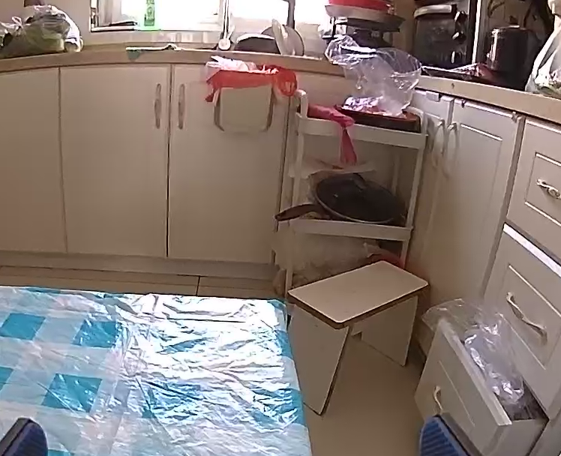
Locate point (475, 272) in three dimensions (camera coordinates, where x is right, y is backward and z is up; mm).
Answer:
(434, -962, -87)

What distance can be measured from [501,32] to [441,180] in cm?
47.2

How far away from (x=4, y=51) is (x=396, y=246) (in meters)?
1.436

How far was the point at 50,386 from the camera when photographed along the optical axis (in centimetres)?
42.9

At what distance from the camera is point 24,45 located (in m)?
1.281

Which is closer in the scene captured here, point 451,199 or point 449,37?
point 451,199

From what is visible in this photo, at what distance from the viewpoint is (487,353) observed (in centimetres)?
76.2

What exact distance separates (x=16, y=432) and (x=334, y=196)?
1.308 m

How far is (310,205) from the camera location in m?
1.285

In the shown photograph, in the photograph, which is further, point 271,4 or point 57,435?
point 271,4

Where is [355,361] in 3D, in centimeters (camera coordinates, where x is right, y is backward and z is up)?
(21.3, -124.5, -36.6)

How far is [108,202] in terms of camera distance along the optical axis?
1.479 meters

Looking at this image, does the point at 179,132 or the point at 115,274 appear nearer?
the point at 179,132

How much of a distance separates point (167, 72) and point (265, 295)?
78.6 cm

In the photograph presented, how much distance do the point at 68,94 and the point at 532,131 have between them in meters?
1.300

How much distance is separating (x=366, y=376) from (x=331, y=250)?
37.0 cm

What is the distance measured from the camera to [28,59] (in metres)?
1.277

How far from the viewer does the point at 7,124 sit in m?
1.342

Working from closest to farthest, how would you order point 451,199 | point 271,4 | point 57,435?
point 57,435
point 451,199
point 271,4

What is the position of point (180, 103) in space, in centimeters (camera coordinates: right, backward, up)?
(-30.2, -138.4, 39.5)

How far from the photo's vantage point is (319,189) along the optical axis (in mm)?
1395

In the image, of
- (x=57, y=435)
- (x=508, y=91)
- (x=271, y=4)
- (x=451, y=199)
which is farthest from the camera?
(x=271, y=4)

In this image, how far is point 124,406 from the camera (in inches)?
16.55
